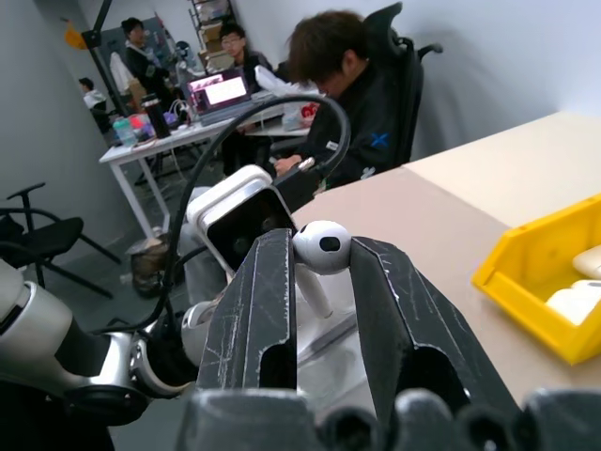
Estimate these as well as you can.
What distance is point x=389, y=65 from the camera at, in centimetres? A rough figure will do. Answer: Looks like 107 cm.
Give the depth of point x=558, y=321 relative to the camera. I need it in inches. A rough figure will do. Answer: It's about 11 in away.
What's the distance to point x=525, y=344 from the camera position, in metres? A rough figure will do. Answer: Looks like 0.32 m.
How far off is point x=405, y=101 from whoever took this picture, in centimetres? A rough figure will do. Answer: Its depth is about 105 cm.
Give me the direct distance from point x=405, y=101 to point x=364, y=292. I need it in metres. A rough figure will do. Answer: They're about 1.07 m apart.
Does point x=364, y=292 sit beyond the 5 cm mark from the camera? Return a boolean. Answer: true
